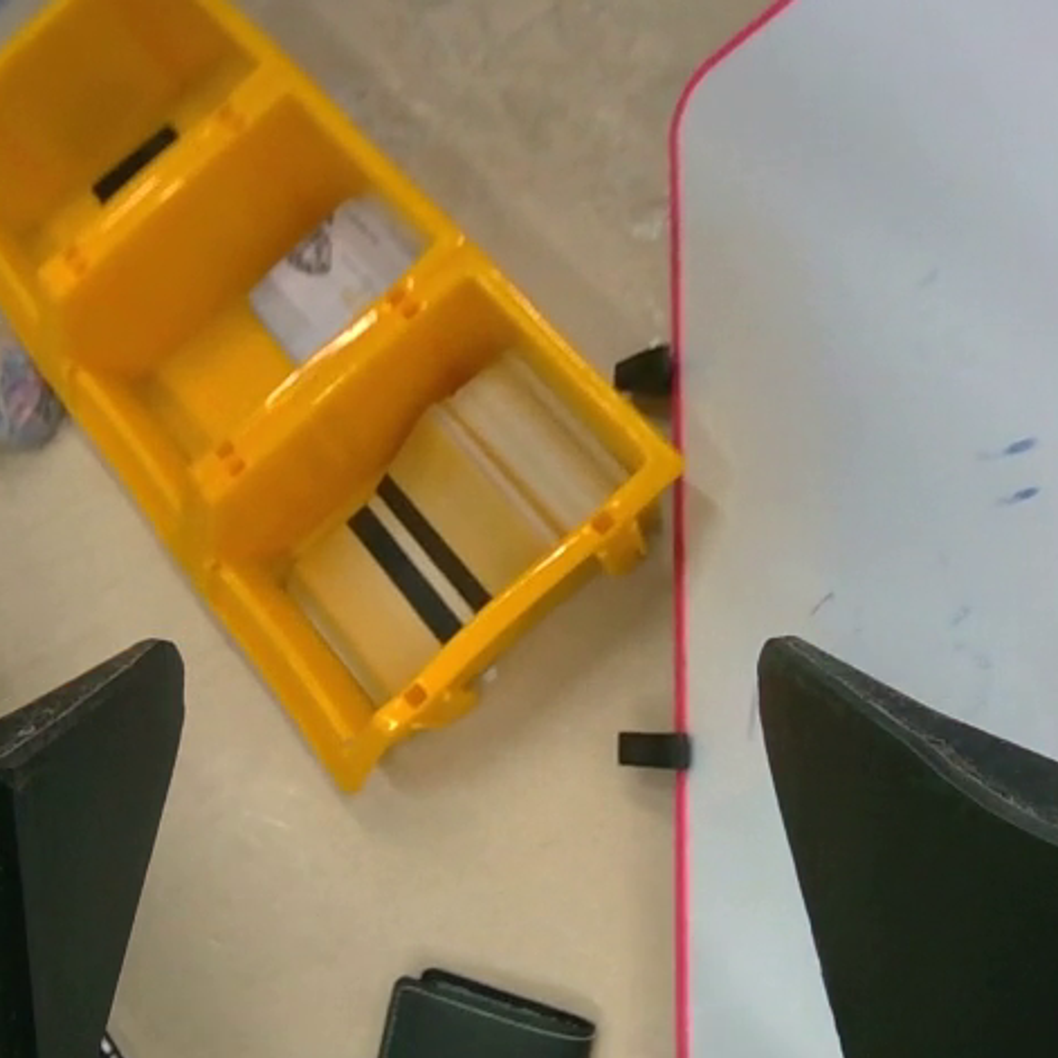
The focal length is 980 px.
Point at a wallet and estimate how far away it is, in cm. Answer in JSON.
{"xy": [470, 1032], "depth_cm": 37.4}
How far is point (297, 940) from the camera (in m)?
0.411
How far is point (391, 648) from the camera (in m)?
0.422
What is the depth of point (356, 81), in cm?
49.0
